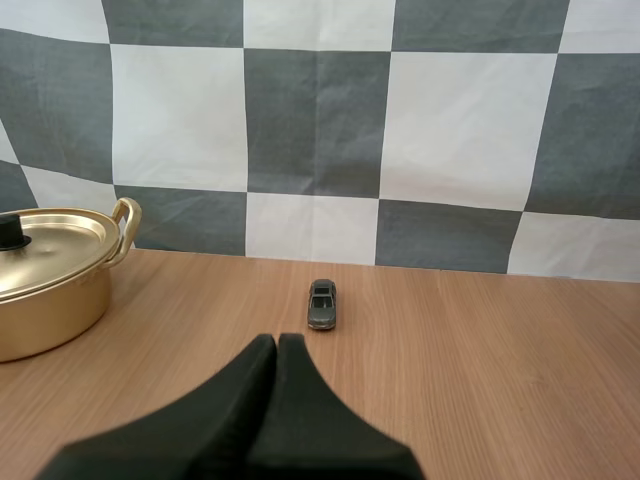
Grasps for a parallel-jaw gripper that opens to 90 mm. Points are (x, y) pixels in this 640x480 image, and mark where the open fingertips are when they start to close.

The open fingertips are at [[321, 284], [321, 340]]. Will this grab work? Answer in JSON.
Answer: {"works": true}

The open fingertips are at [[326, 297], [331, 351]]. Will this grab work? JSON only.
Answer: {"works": false, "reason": "finger_hits_object"}

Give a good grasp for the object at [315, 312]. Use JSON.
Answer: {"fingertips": [[297, 308], [346, 310]]}

